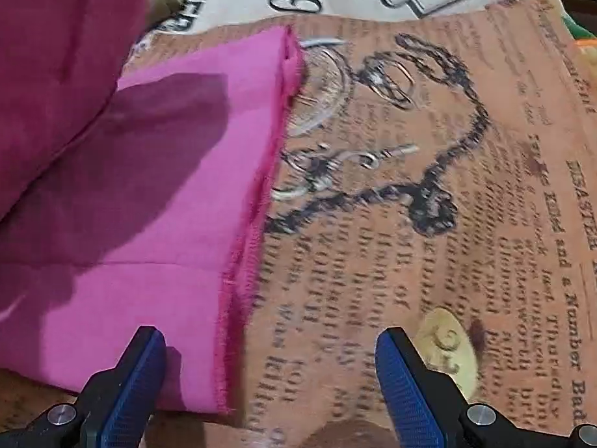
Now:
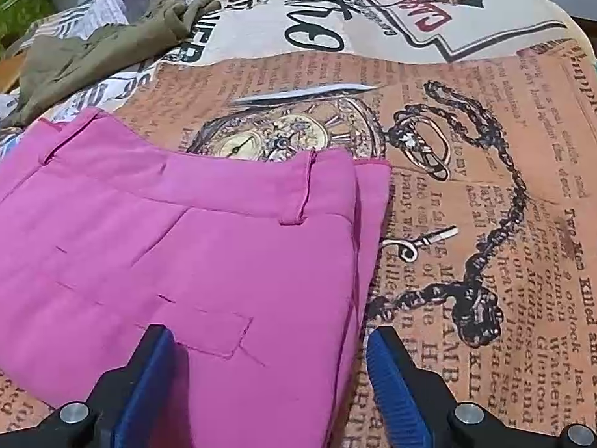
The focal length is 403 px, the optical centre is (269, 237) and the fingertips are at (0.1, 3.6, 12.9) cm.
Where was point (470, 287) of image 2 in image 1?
[426, 188]
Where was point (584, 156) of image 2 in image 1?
[548, 90]
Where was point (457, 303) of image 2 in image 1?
[413, 201]
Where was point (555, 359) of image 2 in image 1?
[520, 258]
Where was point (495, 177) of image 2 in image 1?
[457, 107]
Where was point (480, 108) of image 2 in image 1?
[448, 54]
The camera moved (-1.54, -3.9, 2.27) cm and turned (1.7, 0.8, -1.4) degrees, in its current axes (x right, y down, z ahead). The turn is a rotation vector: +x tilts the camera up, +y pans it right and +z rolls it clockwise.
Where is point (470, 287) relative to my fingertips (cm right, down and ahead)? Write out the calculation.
Same point in image 1: (426, 188)
Lens distortion: too large to triangulate
Estimated depth ≈ 16.2 cm
Right of the camera ≈ 9.0 cm
Down from the camera ≈ 2.2 cm
Offset = (right, down, depth) − fingertips = (9.0, 2.2, 16.2) − (0.1, 3.6, 12.9) = (8.9, -1.4, 3.3) cm
Would closing now pinch that exact spot? no
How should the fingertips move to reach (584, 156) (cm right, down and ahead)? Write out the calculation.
Same point in image 1: (548, 90)
Lens distortion: too large to triangulate
Estimated depth ≈ 20.8 cm
Right of the camera ≈ 21.5 cm
Down from the camera ≈ -5.5 cm
Offset = (right, down, depth) − fingertips = (21.5, -5.5, 20.8) − (0.1, 3.6, 12.9) = (21.4, -9.1, 7.9) cm
Would closing now pinch that exact spot? no
